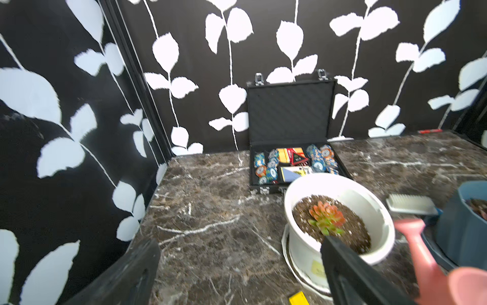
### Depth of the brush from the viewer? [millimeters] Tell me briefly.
Estimated at 402 millimetres.

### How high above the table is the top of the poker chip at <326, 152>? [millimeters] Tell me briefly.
Its top is 36 millimetres up.

